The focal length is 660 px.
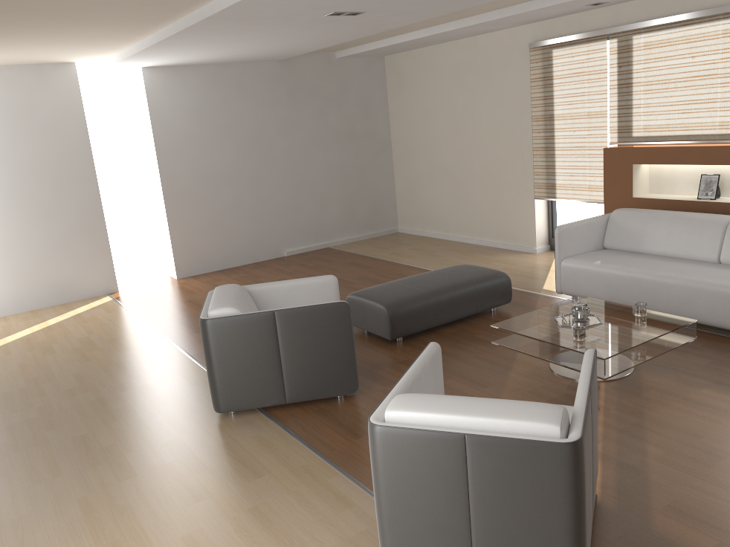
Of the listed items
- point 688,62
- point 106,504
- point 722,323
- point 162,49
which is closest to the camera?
point 106,504

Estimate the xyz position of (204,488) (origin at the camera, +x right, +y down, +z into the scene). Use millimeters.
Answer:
(-809, 1081, 3300)

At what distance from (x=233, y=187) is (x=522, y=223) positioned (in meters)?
3.59

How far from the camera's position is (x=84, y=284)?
7530 millimetres

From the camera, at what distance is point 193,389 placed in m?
4.60

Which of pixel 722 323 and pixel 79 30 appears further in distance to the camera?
pixel 79 30

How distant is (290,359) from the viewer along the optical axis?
158 inches

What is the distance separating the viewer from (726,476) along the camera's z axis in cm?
299

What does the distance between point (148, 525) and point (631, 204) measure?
205 inches

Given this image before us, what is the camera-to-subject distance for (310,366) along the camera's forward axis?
4.04m

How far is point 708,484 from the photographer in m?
2.94

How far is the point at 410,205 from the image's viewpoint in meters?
9.49

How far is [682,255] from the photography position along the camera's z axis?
5.33 meters

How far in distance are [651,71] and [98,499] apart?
5.62 m

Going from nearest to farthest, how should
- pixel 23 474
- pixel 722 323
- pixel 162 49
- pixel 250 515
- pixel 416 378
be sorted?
pixel 416 378, pixel 250 515, pixel 23 474, pixel 722 323, pixel 162 49

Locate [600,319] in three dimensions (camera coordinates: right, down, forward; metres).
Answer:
(1.54, 0.30, 4.32)

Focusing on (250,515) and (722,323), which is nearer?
(250,515)

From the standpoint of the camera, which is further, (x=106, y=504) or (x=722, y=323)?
(x=722, y=323)

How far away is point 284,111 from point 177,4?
4.09 m

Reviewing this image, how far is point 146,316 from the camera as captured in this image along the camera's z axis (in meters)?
6.58

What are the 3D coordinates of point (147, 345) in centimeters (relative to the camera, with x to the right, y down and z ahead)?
(-187, 62, 564)

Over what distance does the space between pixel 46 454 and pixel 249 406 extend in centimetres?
119

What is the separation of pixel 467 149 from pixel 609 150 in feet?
7.05
